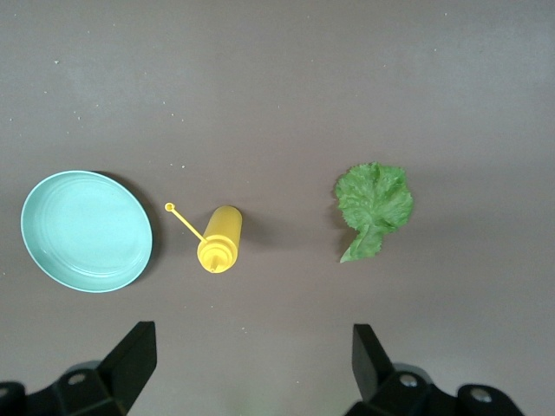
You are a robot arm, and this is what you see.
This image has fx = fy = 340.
Operator: Pick the item nearer the photo's right edge: the lettuce leaf or the yellow bottle @ x=218, y=247?
Robot: the lettuce leaf
Operator: If a visual-servo error is the yellow bottle @ x=218, y=247's pixel position minus the lettuce leaf's, does the x part of that error point left or right?
Robot: left
